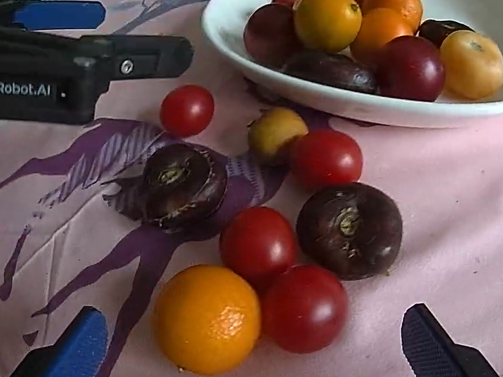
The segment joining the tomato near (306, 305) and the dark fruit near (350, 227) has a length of four centimetres.
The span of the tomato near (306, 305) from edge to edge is three centimetres.
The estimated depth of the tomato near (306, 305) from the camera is twelve centimetres.
